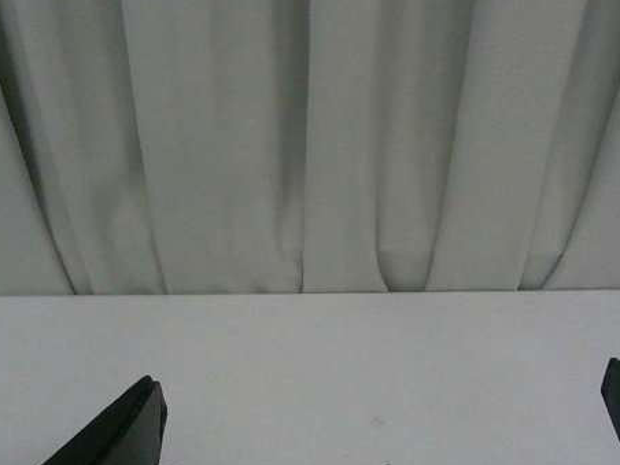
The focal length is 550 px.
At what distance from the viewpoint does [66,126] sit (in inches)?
18.53

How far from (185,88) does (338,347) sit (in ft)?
0.875

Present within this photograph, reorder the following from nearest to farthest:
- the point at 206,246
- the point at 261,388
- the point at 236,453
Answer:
the point at 236,453, the point at 261,388, the point at 206,246

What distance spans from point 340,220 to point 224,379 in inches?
7.08

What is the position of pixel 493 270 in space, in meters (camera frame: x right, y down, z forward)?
(0.189, 0.040, 0.559)

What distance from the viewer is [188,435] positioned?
1.386 feet

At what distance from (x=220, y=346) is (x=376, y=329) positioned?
15.3 cm

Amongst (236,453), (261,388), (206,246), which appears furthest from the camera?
(206,246)

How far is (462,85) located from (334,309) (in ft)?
0.841

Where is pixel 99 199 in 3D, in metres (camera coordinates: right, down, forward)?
(-0.201, -0.031, 0.525)

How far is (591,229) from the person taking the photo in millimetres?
517

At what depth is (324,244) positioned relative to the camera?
1.765ft

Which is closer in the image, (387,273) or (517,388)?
(517,388)

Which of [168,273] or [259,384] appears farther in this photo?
[168,273]

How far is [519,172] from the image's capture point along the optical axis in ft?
1.559

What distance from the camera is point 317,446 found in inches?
16.09

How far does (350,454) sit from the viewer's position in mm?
401

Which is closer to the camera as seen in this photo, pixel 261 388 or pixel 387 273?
pixel 261 388

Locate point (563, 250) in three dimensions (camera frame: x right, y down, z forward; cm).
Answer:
(25.6, 1.8, 54.7)

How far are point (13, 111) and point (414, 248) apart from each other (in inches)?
15.56

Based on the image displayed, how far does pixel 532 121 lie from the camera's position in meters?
0.446

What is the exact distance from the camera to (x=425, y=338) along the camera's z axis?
52.3 cm

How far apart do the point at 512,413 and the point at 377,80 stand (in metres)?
0.289
